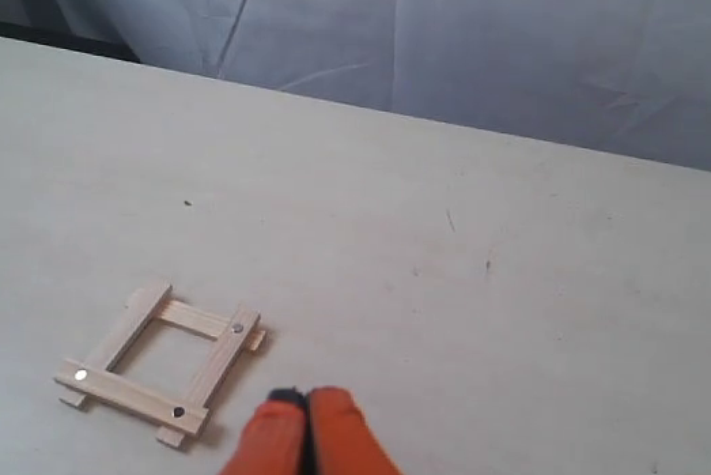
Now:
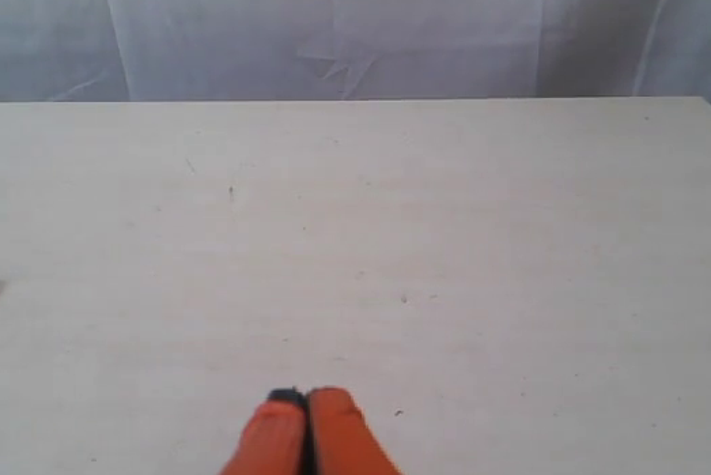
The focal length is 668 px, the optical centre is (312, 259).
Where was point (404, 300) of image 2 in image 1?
[652, 468]
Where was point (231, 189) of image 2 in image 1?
[489, 265]
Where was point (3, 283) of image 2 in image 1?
[277, 332]
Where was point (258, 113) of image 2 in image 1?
[528, 158]
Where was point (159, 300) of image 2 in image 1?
[409, 393]
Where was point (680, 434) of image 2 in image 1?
out of view
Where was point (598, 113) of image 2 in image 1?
out of view
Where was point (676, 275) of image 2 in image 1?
out of view
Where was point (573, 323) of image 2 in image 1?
out of view
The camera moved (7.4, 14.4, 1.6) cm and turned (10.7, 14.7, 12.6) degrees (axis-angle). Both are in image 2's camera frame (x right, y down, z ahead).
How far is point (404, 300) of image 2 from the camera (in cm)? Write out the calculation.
Same point in image 1: (652, 468)
Lens distortion: small
With the camera's turn undone = (652, 468) rotated by (-10.7, -14.7, -12.6) degrees = (521, 524)
Disparity in y = 524 − 300 = 224 px
Pixels from centre = 524 − 259 = 265 px
Depth = (focal length × move down − pixels from centre × move ahead) / disparity = (668 × 14.4 − 265 × 1.6) / 224 = (9619.2 − 424) / 224 = 9195.2 / 224 = 41.1 cm
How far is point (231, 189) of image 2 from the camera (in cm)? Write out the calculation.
Same point in image 1: (489, 265)
Lens distortion: small
With the camera's turn undone = (489, 265) rotated by (-10.7, -14.7, -12.6) degrees = (327, 369)
Disparity in y = 369 − 189 = 180 px
Pixels from centre = 369 − 259 = 110 px
Depth = (focal length × move down − pixels from centre × move ahead) / disparity = (668 × 14.4 − 110 × 1.6) / 180 = (9619.2 − 176) / 180 = 9443.2 / 180 = 52.5 cm
